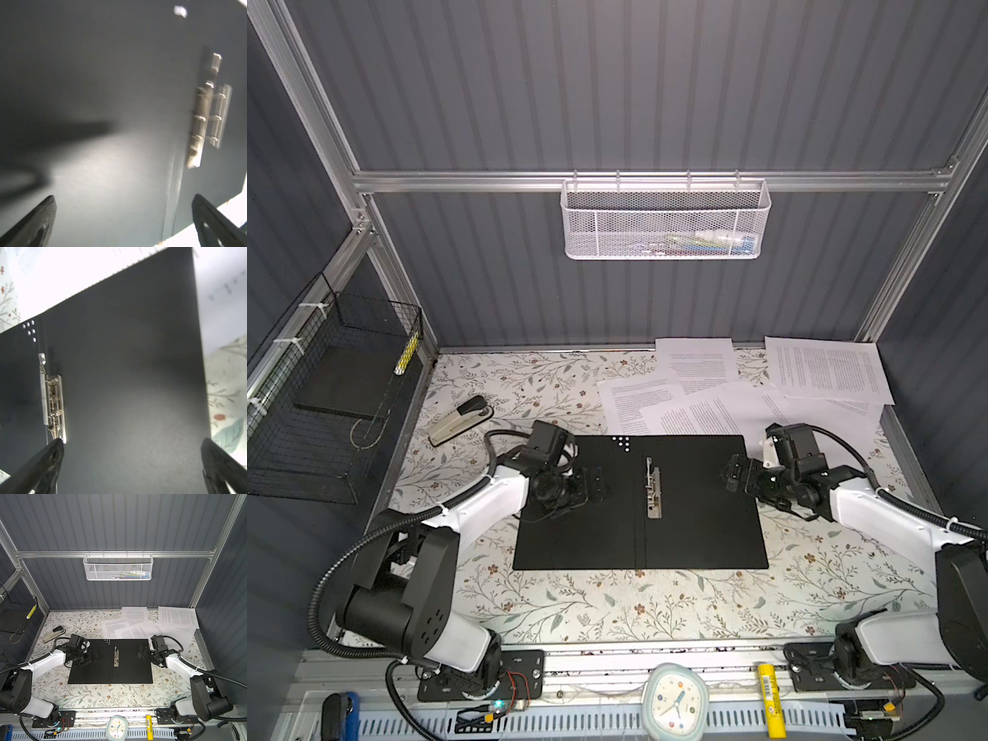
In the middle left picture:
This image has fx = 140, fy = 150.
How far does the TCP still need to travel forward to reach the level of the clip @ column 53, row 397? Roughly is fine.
Around 116 mm.
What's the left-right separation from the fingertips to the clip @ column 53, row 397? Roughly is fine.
Left by 123 mm.
